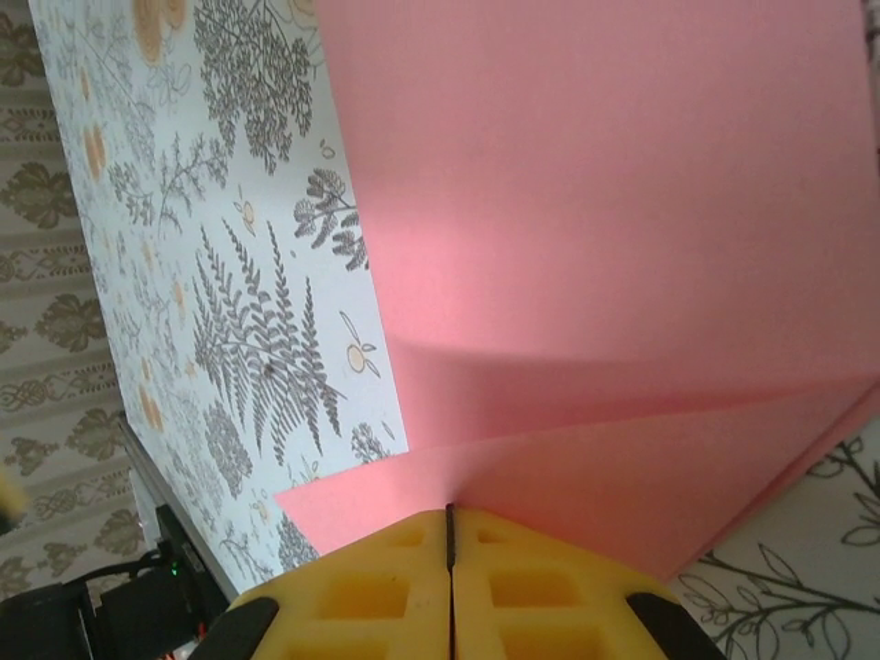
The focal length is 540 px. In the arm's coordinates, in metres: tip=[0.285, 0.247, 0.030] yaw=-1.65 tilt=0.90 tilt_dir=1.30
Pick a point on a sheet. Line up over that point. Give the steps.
Sheet: at (593, 206)
Where the gripper would land: (526, 492)
Offset right in the image ≈ 0.013 m
Offset up in the image ≈ 0.055 m
Image right, in the arm's axes = (cos(yaw), sin(yaw)) = (cos(-1.65), sin(-1.65)) = (-0.079, -0.997)
Image up, in the arm's axes = (-sin(yaw), cos(yaw)) = (0.997, -0.079)
Move = offset right · image right + offset up · image up = 0.013 · (-0.079, -0.997) + 0.055 · (0.997, -0.079) = (0.054, -0.017) m
Target = tip + move = (0.285, 0.247) + (0.054, -0.017) = (0.339, 0.230) m
Distance to move = √(0.054² + (-0.017)²) = 0.057 m
Lined up before the move (within 0.02 m)? 0.057 ≥ 0.02, so no
